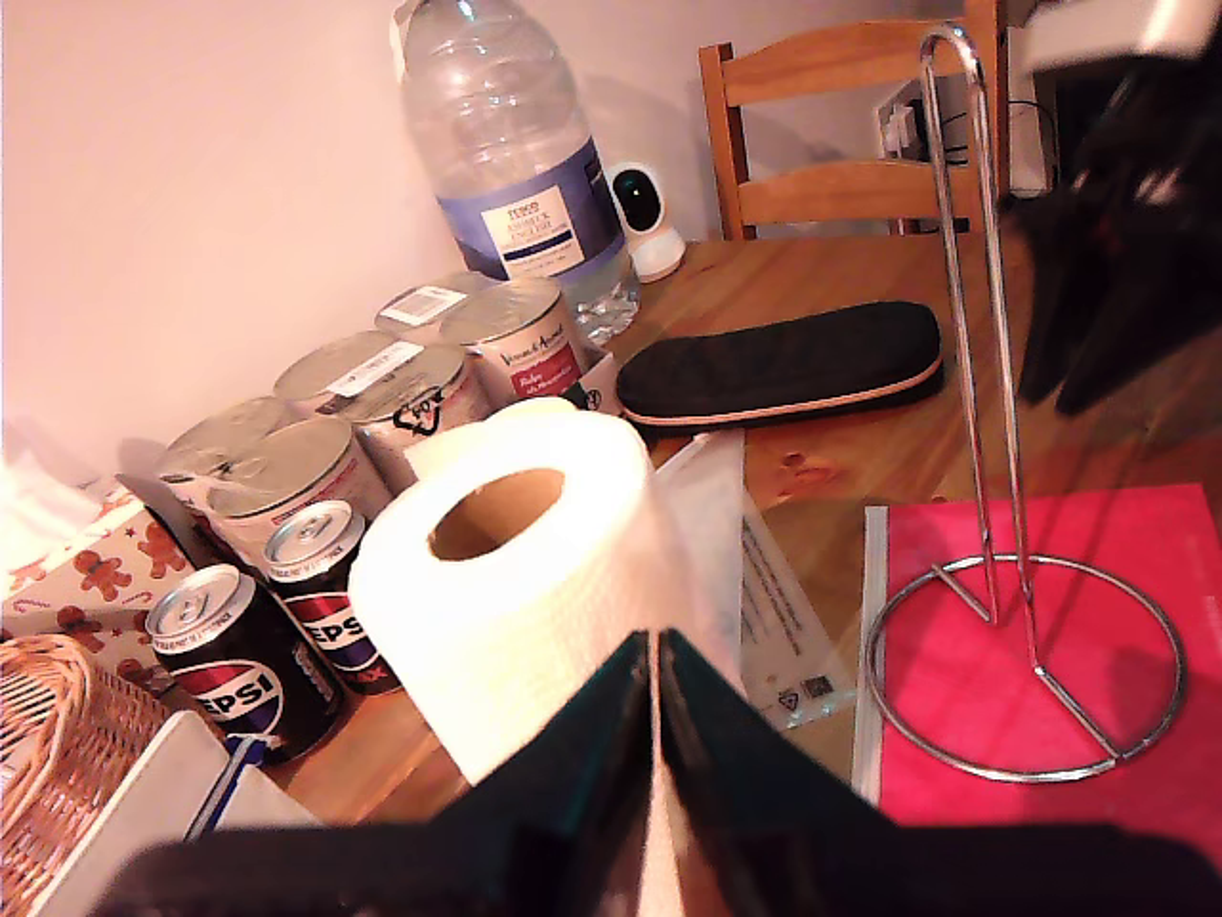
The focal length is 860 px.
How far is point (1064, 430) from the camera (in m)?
0.533
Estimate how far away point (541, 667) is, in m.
0.240
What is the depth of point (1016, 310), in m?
0.664
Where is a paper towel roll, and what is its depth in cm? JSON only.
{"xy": [493, 635], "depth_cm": 23.4}
